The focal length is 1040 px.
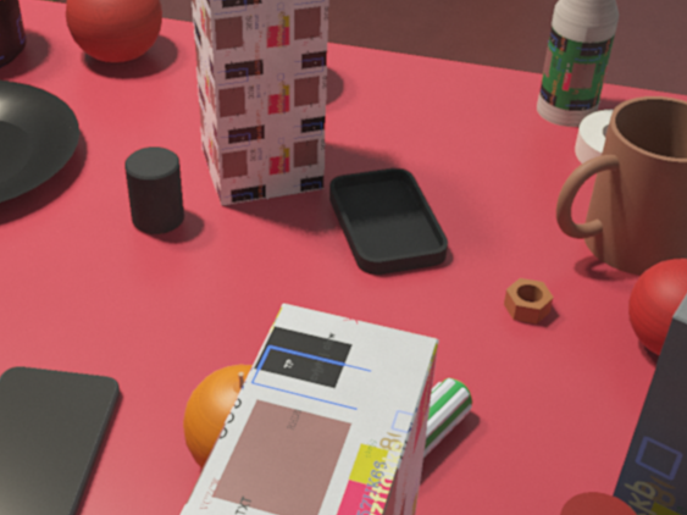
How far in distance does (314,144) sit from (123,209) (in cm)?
14.2

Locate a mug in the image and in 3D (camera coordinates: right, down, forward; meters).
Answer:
(647,187), at (0.189, -0.044, 0.654)

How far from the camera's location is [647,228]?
0.67 metres

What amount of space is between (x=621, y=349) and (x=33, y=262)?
1.258ft

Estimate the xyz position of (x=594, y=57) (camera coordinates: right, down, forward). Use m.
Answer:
(0.189, -0.150, 0.787)

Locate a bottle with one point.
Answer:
[580, 44]

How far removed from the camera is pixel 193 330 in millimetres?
646

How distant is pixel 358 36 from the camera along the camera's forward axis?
251.2 centimetres

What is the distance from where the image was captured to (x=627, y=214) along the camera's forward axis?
67.2 cm

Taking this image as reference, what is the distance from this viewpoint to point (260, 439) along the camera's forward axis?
32.7 cm

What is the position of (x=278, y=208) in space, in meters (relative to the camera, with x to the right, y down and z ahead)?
(-0.046, -0.035, 0.739)

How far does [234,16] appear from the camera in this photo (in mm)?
644

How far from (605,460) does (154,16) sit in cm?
51.0

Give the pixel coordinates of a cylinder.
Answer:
[155,189]

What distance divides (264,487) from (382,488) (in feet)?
0.12

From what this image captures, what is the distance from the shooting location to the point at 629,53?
2.49m

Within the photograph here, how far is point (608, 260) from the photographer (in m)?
0.70
